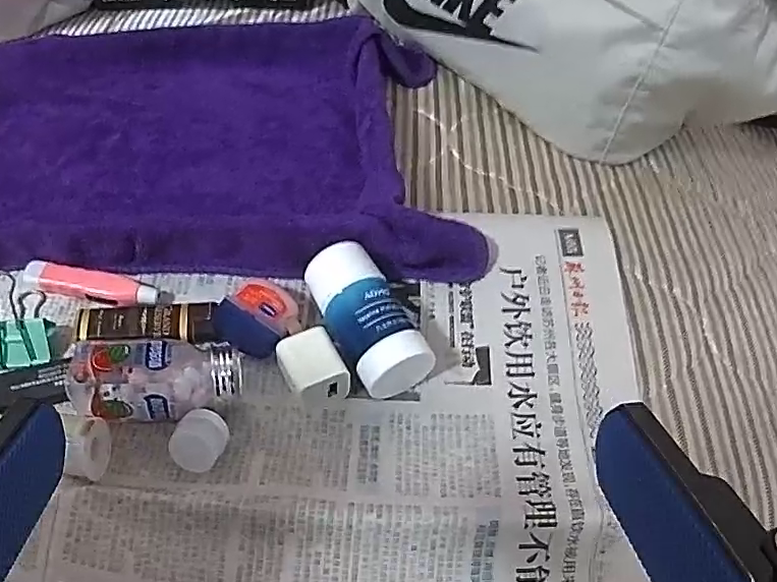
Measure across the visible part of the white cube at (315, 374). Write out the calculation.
True size ≈ 3.4 cm
Opposite edges: (294, 335), (329, 398)
Size in pixels = √((329 − 294)² + (398 − 335)²) = 72 px
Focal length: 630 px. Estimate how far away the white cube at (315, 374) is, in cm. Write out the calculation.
Distance from the camera = focal length × true size ÷ size in pixels = 630 × 3.4 ÷ 72 = 29.8 cm
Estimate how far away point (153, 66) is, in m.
0.471
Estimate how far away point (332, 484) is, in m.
0.259
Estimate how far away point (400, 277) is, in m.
0.344
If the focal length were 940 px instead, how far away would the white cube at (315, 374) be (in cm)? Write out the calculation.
Distance from the camera = focal length × true size ÷ size in pixels = 940 × 3.4 ÷ 72 = 44.4 cm
